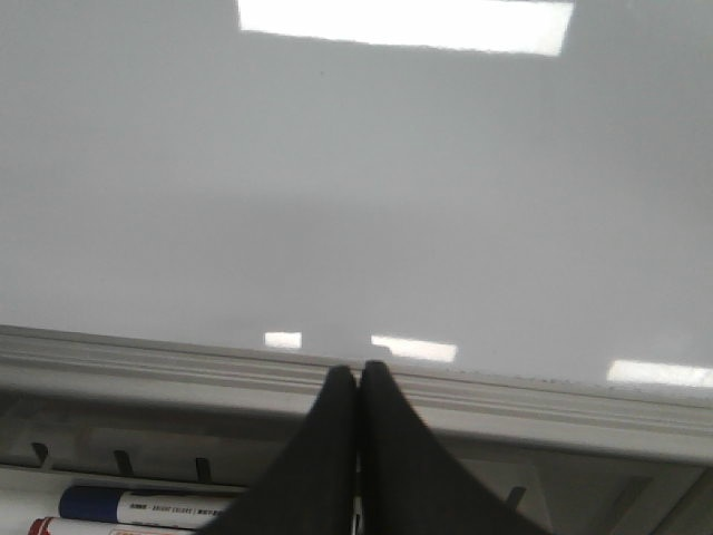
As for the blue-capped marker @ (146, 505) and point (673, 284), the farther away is the blue-capped marker @ (146, 505).
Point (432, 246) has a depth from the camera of 18.5 centimeters.
